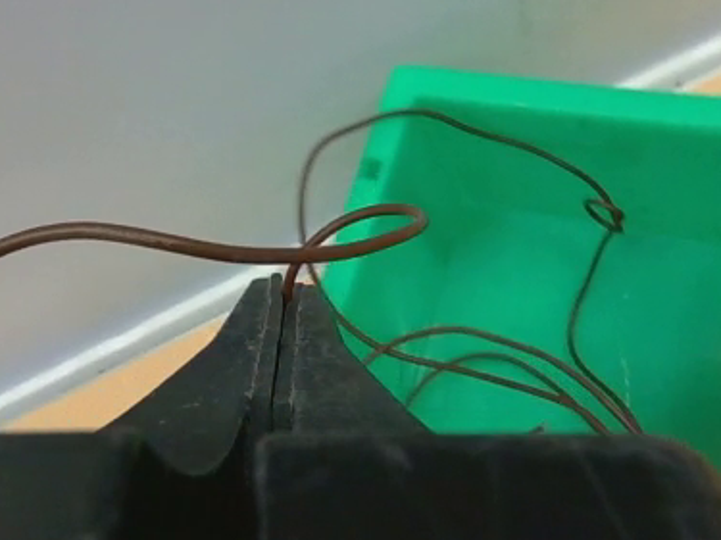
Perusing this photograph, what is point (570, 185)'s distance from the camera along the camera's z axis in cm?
23.7

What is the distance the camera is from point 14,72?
0.186 meters

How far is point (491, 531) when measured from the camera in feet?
0.106

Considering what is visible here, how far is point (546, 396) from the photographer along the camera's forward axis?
247 millimetres

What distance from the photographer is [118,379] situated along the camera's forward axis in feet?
1.026

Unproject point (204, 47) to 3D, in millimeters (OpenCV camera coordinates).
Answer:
(-43, -62, 202)

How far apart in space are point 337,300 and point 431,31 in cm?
8.9

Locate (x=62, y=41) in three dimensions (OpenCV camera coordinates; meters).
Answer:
(-0.076, -0.058, 0.183)

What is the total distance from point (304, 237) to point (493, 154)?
0.312 ft

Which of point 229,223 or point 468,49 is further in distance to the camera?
point 229,223

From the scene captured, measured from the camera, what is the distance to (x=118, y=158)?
0.229 meters

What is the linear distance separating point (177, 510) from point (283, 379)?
5.0 cm

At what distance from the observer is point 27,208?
0.771 ft

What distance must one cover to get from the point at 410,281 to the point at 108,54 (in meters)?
0.116

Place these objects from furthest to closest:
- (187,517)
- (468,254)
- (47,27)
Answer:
(468,254) > (47,27) > (187,517)

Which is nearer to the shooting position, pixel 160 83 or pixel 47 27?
pixel 47 27

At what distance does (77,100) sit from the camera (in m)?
0.203
